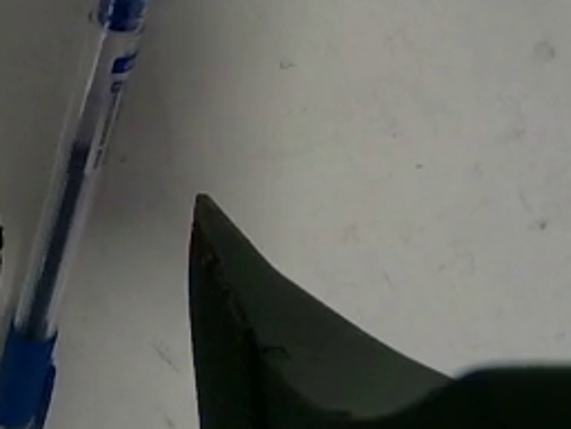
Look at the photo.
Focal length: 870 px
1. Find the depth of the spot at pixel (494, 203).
It's roughly 176 millimeters from the lens.
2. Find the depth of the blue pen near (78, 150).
It's roughly 154 millimeters from the lens.
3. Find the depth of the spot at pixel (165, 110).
It's roughly 152 millimeters from the lens.
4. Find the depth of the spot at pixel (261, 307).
It's roughly 98 millimeters from the lens.
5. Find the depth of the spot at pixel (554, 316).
It's roughly 199 millimeters from the lens.
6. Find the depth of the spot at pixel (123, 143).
It's roughly 155 millimeters from the lens.
